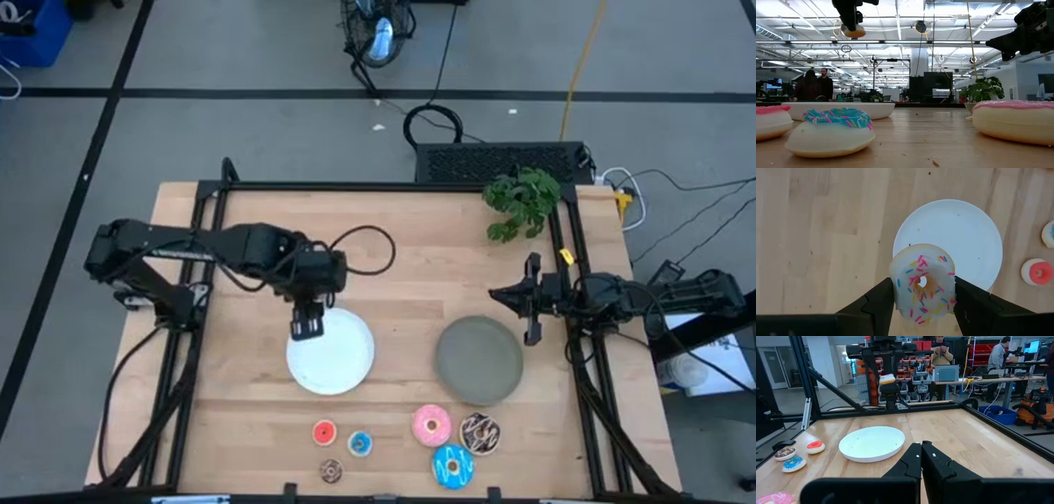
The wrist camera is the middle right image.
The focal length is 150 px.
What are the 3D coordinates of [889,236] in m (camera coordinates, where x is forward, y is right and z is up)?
(0.292, -0.031, 0.032)

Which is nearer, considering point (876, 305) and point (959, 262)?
point (876, 305)

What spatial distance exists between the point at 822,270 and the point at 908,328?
0.21 metres

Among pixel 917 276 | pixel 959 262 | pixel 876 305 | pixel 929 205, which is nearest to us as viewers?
pixel 876 305

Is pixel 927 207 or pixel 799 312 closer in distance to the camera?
pixel 927 207

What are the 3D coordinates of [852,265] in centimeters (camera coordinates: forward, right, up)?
(29.9, -10.6, -2.3)

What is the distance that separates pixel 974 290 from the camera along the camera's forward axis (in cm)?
7.9

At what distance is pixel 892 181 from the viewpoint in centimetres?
28.3

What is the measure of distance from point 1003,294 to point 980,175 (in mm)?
233

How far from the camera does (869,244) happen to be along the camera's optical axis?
29.4 centimetres

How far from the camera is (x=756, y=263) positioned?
0.987ft

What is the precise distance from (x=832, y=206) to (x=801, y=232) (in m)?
0.08

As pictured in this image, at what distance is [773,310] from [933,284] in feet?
1.24

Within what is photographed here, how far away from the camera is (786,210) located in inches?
11.47

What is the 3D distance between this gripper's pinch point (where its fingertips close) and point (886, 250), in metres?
0.19

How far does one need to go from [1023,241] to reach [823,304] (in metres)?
0.41

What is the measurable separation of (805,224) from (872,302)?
0.30 metres

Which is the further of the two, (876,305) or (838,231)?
(838,231)

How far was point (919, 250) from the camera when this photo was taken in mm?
88

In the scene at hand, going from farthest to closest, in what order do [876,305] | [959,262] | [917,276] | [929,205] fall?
[959,262]
[929,205]
[917,276]
[876,305]

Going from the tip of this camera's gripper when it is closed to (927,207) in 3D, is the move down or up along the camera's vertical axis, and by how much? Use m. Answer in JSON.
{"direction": "up", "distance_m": 0.100}

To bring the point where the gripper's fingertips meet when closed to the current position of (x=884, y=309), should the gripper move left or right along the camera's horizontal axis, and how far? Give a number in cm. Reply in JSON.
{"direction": "left", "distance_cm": 2.1}

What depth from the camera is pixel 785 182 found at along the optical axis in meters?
0.29

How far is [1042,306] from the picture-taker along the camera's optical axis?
296mm

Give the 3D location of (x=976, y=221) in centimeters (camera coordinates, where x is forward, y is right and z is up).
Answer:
(27.6, 13.0, 5.8)

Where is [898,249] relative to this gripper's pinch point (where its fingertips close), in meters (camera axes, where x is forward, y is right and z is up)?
(0.166, -0.024, 0.026)

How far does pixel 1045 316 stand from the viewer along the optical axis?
0.129 feet
